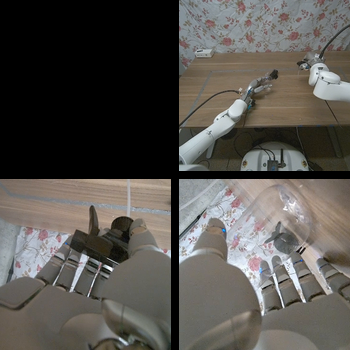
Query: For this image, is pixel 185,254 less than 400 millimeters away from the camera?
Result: Nope
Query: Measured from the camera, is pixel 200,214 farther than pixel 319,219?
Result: Yep
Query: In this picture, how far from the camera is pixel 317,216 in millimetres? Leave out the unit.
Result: 122
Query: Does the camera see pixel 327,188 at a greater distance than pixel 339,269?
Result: Nope
